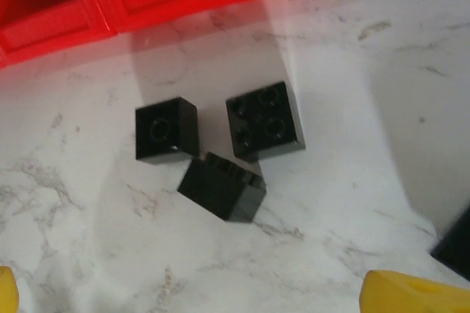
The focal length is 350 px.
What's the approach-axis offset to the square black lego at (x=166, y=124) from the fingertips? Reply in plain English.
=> Still 11 centimeters.
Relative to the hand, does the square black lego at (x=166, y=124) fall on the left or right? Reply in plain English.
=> Looks like left.
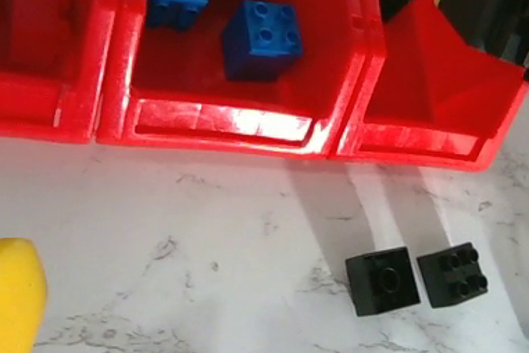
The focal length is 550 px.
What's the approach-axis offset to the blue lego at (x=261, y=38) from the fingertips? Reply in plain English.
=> Still 20 centimeters.
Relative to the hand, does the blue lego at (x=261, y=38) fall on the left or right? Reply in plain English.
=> Looks like left.
